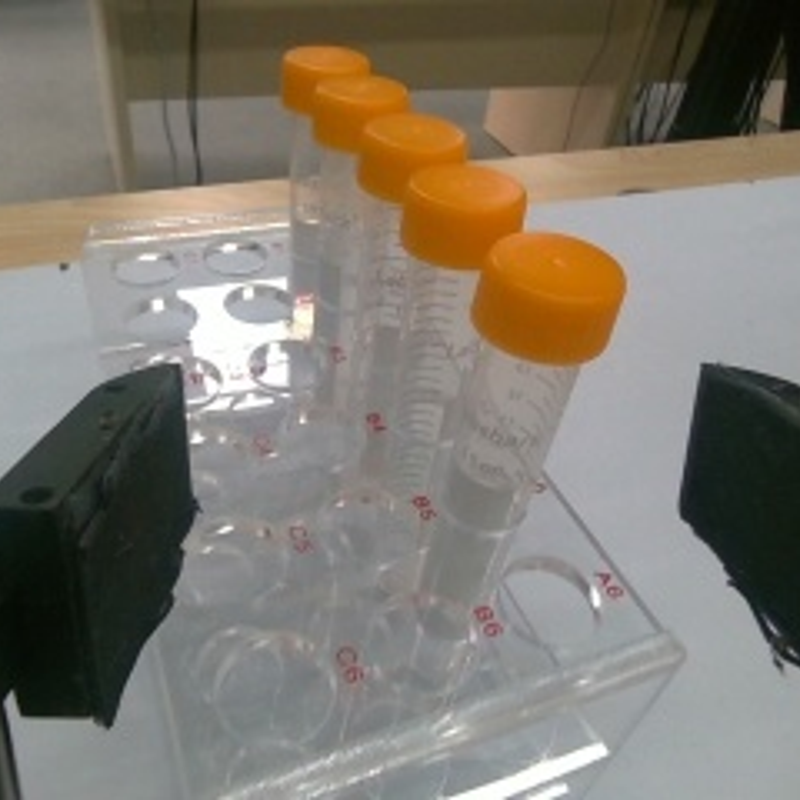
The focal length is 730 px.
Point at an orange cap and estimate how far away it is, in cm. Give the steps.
Position in the image: (551, 281)
Endpoints: (481, 275), (614, 319)
Size in the image = √((614 - 481)² + (319 - 275)²) = 140 px
Real size ≈ 2.0 cm
Depth = focal length · real size / size in the image = 730 · 2.0 / 140 = 10.4 cm
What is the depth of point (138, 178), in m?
1.565
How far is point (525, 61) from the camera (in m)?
1.545
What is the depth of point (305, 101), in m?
0.166
